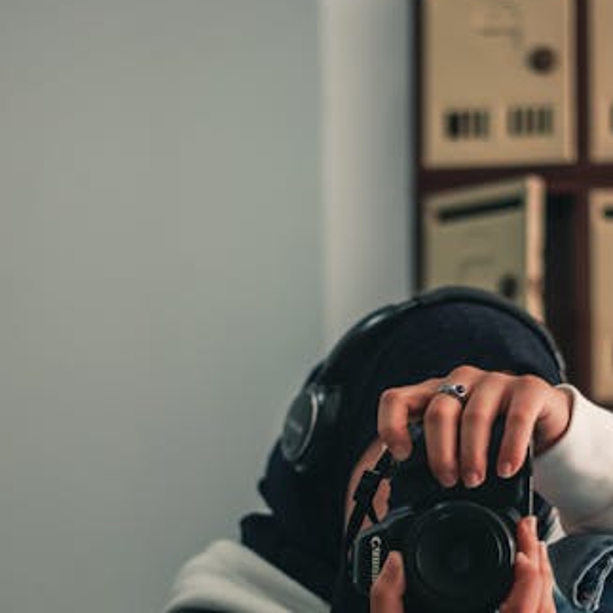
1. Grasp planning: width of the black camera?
roughly 14.4 cm
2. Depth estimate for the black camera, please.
roughly 116.2 cm
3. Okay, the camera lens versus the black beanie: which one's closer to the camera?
the camera lens
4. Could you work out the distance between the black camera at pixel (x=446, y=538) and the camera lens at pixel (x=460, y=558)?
roughly 1.8 cm
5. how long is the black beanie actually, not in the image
roughly 29.7 cm
